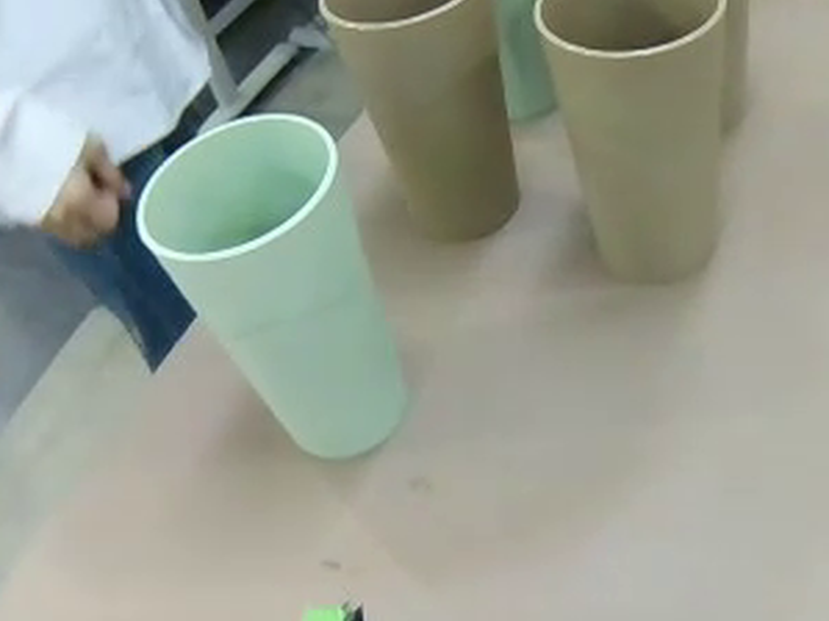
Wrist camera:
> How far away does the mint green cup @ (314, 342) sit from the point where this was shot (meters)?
Roughly 0.428 meters.
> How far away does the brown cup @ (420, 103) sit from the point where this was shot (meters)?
Roughly 0.502 meters.
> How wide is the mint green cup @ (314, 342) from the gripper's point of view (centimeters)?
I'd estimate 7.5 centimeters.
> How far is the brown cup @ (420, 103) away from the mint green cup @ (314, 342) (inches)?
They're about 5.7 inches apart.
